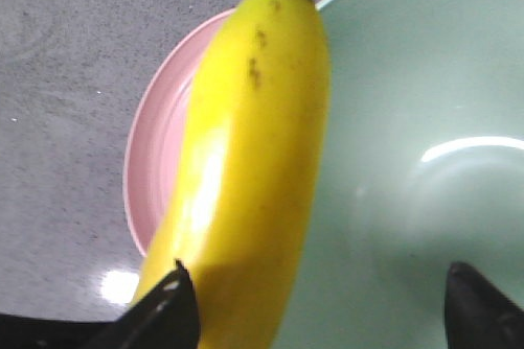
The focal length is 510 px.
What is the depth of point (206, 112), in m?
0.12
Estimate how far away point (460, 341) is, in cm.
10.1
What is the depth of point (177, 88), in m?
0.42
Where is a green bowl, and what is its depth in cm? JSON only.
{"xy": [484, 142], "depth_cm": 25.0}
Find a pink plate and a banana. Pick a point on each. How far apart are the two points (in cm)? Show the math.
Pink plate: pixel (156, 132), depth ≈ 42.1 cm
Banana: pixel (235, 220), depth ≈ 12.0 cm
Gap across the image ≈ 11.6 cm
Depth gap = 42.1 − 12.0 = 30.1 cm
Total distance = √(gap across the image² + depth gap²) = √(11.6² + 30.1²) = 32.3 cm
